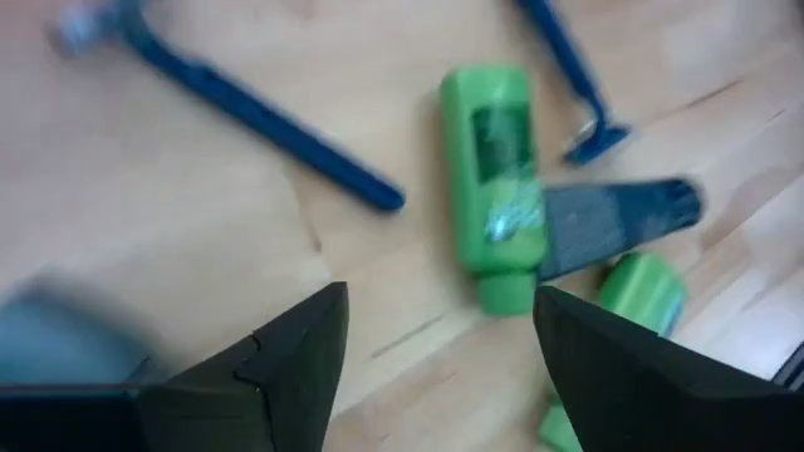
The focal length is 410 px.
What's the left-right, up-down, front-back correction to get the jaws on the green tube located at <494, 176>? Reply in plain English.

2.3 cm to the right, 2.2 cm up and 5.4 cm forward, relative to the hand.

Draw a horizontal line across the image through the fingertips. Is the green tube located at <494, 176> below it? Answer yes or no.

No.

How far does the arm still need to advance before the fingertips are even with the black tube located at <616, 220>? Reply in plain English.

Roughly 8.0 cm.

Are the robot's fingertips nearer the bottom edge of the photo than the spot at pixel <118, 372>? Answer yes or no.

No.

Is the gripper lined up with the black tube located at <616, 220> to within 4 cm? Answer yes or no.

No

